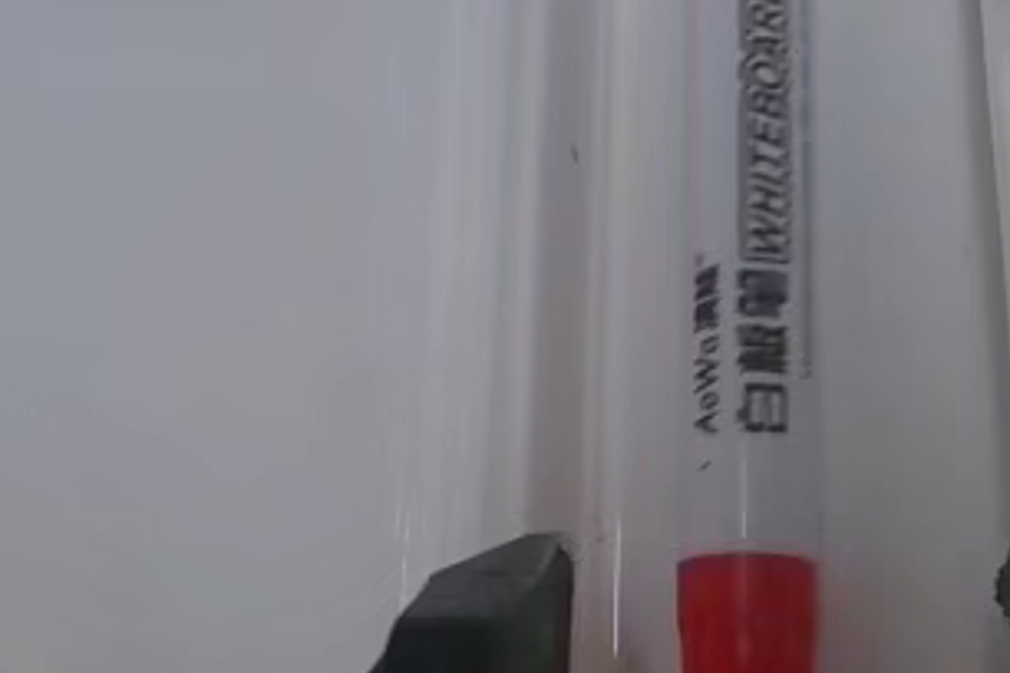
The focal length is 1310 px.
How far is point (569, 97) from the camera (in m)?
0.138
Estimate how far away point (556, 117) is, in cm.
13.6
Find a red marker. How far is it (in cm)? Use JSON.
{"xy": [747, 572], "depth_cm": 11.1}
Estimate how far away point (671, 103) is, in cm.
13.6
